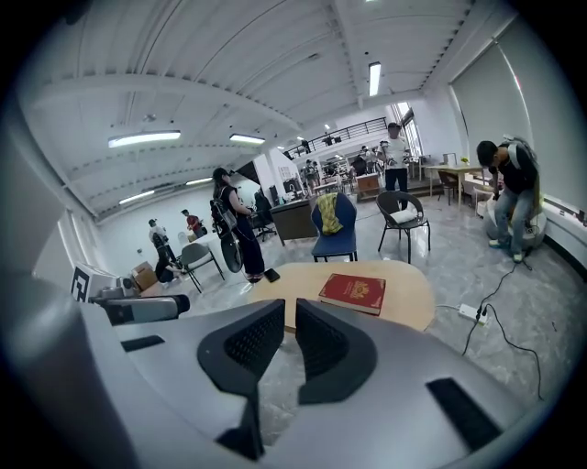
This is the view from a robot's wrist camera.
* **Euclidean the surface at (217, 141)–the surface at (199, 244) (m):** 3.0
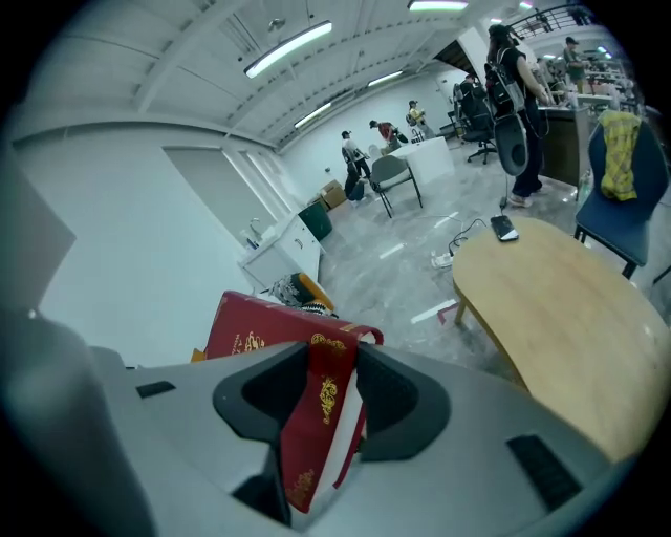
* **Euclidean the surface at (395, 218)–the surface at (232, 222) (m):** 2.1
